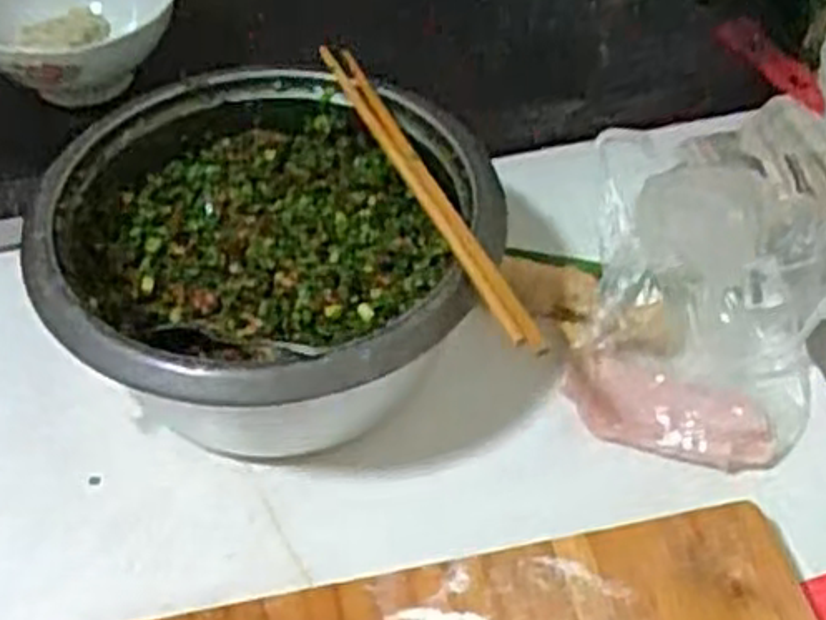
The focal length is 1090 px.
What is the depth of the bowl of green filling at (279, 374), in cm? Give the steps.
Endpoints: (19, 250), (504, 250)
True span: about 28.3 cm
Span in pixels = 504 - 19 = 485 px
Distance = focal length * true span / span in pixels = 1090 * 28.3 / 485 = 63.6 cm
